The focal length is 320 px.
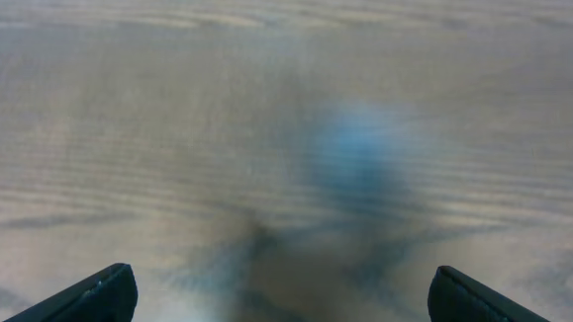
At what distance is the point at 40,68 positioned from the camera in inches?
10.76

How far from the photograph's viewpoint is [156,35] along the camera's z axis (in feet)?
0.94

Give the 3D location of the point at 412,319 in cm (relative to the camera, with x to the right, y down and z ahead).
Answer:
(7.2, 9.2, 18.3)

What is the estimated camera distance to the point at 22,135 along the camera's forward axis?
0.796 feet

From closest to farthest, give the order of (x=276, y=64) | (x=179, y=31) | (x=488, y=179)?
(x=488, y=179) → (x=276, y=64) → (x=179, y=31)

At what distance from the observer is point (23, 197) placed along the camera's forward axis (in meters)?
0.22

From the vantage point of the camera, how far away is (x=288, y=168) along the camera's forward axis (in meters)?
0.23

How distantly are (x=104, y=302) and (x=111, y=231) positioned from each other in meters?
0.15

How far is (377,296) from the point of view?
0.619ft

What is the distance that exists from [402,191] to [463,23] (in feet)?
0.58

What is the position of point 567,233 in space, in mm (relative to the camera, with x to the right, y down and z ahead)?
(177, 46, 203)

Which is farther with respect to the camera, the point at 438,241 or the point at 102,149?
the point at 102,149

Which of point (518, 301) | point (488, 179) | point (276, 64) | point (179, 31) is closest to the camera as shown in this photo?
point (518, 301)

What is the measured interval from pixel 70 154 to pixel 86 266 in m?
0.09

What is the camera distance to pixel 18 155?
23.5 cm

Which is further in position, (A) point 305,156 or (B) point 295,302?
(A) point 305,156

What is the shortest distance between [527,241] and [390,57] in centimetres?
16.6

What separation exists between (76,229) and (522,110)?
33.1cm

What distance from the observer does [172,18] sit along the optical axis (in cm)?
29.7

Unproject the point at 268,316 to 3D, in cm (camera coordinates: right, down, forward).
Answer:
(-1.0, 9.1, 18.5)

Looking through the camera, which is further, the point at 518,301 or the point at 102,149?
the point at 102,149

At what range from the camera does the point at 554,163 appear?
225 millimetres

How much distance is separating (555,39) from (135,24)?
1.209ft
